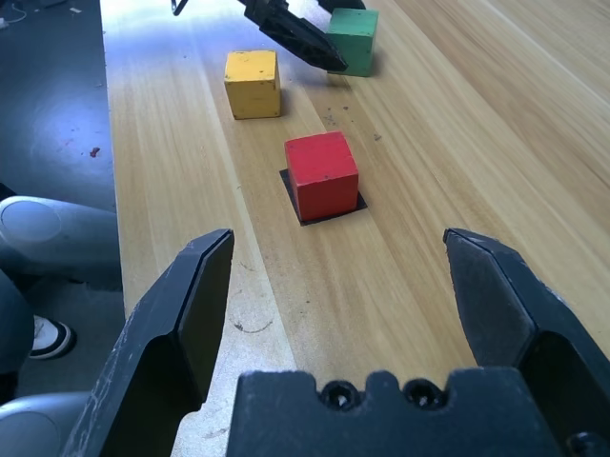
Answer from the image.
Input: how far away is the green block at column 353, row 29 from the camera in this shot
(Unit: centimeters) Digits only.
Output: 31.6
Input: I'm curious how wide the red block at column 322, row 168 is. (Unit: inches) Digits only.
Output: 1.6
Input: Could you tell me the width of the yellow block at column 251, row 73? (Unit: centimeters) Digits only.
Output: 4.3
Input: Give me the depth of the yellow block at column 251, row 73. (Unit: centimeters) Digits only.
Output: 29.2
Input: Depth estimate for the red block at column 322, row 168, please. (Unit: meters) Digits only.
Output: 0.236
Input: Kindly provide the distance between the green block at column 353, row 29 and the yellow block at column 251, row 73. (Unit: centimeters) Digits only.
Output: 9.9
